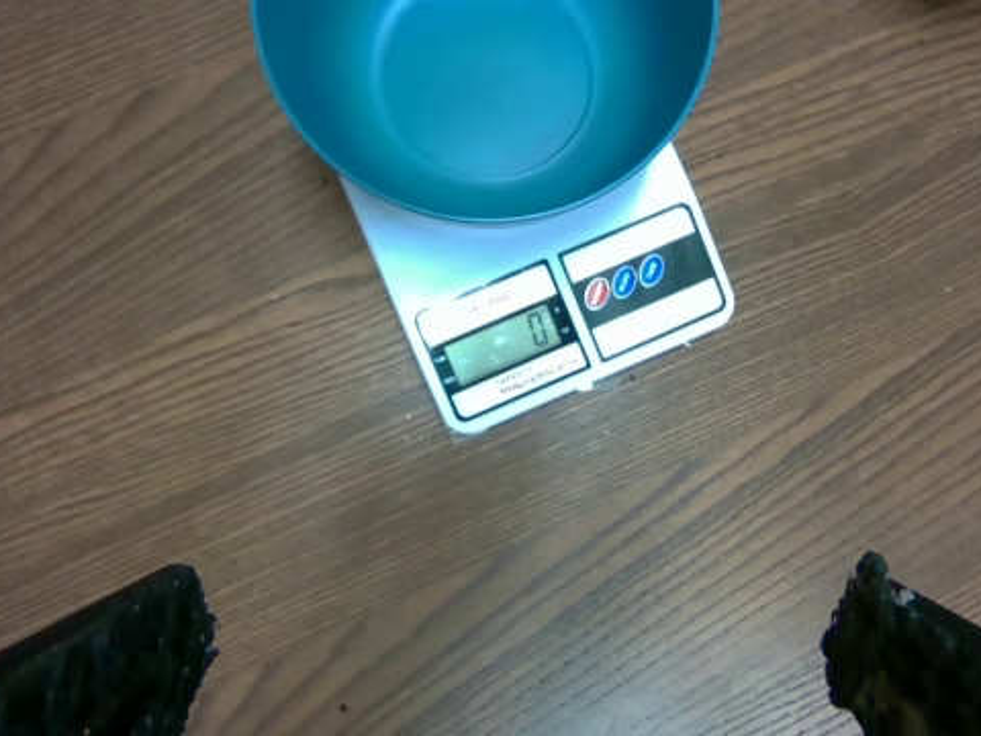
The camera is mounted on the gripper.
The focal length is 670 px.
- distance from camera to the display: 12.3 inches
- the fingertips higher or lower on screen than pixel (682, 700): Higher
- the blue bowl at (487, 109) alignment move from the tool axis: Left: 0.9 inches, then up: 1.8 inches
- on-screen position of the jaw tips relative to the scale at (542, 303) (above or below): Below
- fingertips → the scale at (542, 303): 9.0 inches
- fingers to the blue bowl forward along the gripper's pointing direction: 10.3 inches
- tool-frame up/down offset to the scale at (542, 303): Down: 1.5 inches
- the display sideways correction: Left: 0.5 inches
